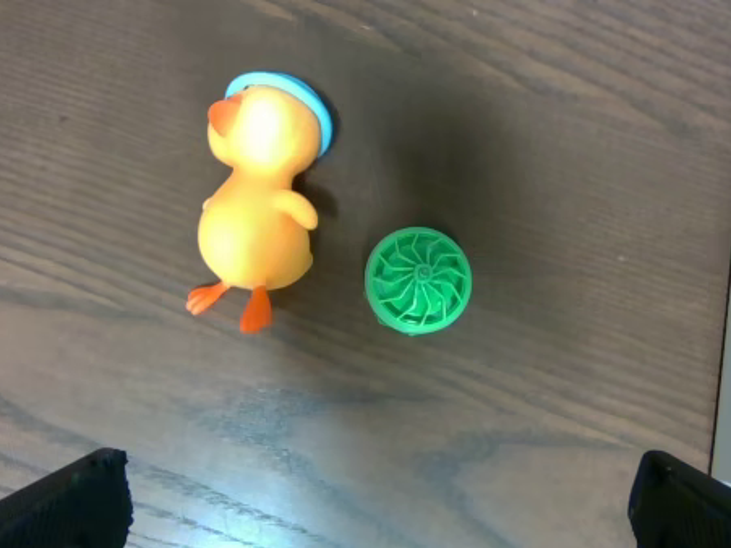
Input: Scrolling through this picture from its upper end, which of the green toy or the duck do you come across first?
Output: The duck
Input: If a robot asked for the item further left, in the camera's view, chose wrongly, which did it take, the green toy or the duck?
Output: The green toy
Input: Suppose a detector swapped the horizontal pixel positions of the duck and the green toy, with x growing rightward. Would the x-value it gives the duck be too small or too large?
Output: Too large
